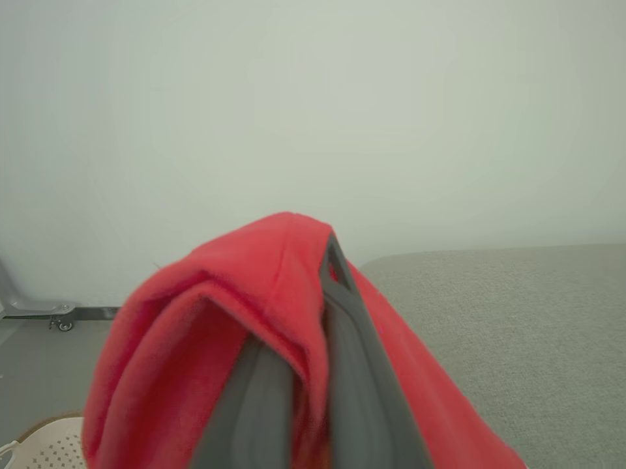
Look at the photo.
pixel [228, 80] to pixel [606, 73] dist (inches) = 28.3
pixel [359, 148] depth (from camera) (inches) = 28.3
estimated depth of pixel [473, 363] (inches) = 12.4
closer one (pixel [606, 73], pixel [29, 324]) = pixel [606, 73]
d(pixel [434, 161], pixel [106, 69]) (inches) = 28.4
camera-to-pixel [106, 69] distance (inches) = 26.9
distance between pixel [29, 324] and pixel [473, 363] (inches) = 48.3
